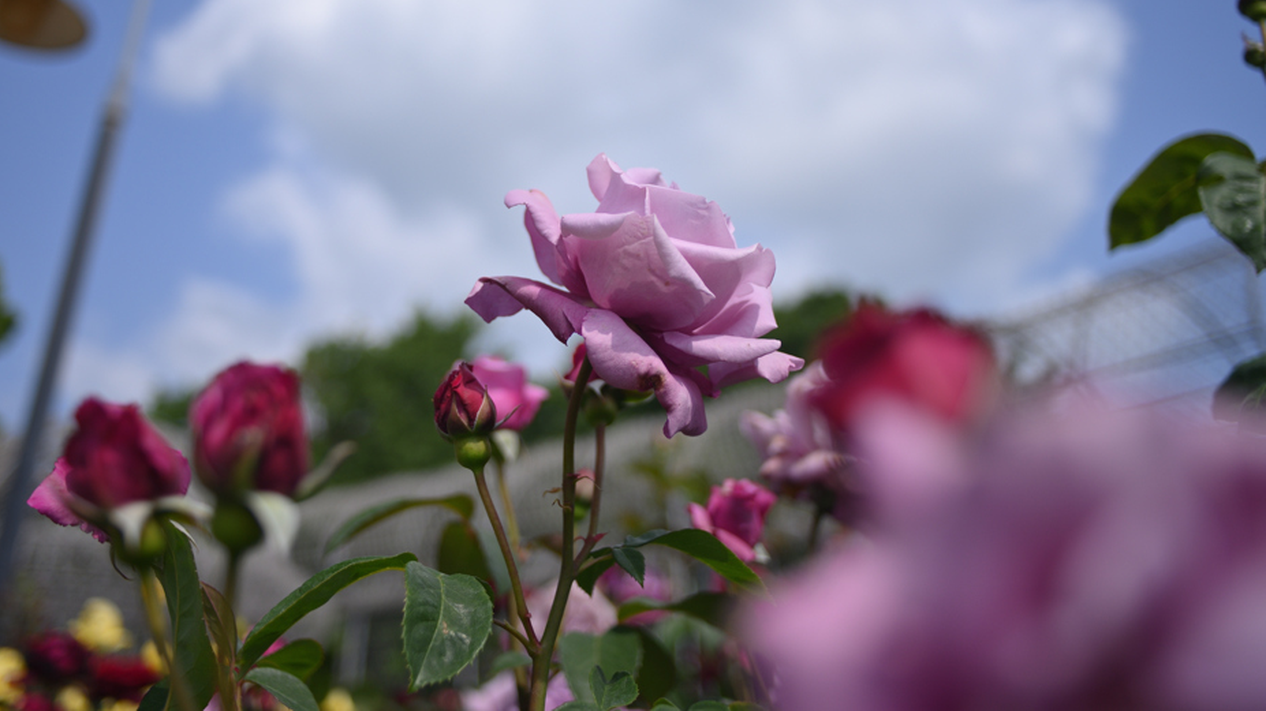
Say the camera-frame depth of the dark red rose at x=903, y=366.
42.4 centimetres
